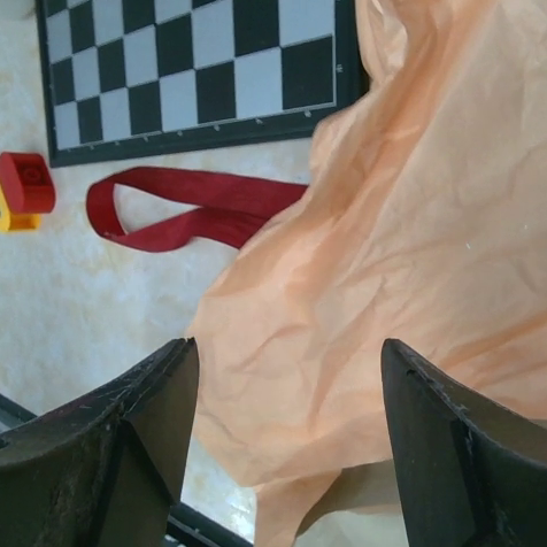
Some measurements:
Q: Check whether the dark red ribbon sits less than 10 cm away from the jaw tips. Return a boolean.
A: False
